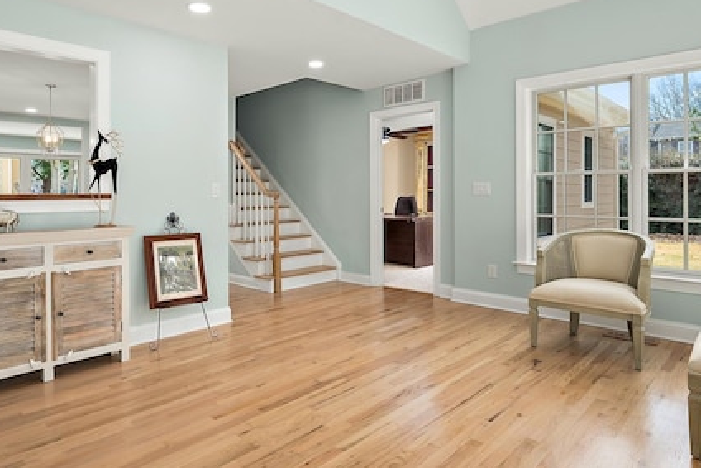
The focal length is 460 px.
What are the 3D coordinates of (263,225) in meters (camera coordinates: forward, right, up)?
(5.87, -1.13, 0.12)

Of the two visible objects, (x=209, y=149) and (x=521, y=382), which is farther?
(x=209, y=149)

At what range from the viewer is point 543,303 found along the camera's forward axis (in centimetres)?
351

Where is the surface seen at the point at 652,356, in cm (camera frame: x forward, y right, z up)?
(348, 212, -84)

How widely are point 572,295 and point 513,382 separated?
835mm

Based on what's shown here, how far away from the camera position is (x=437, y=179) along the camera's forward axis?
5165 mm

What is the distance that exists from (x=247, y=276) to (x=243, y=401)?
323 cm

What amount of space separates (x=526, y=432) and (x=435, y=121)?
353 centimetres

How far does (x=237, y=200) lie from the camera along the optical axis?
6.07 m

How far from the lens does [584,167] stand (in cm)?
430

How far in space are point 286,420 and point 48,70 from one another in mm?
3639

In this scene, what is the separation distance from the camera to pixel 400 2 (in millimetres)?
3695

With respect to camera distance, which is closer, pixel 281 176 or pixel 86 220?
pixel 86 220

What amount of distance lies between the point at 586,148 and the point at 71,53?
4.30 m

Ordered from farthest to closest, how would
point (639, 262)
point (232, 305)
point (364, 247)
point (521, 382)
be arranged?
point (364, 247) > point (232, 305) > point (639, 262) > point (521, 382)

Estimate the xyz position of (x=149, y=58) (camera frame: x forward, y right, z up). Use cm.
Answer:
(346, -160, 140)

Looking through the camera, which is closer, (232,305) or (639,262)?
(639,262)

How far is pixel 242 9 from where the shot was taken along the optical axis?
3.07 metres

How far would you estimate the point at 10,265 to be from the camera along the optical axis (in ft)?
8.62

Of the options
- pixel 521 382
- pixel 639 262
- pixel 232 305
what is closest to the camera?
pixel 521 382

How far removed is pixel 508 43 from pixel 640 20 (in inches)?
42.4

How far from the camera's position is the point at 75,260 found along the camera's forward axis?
2883mm

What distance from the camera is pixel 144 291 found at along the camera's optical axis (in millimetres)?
3604
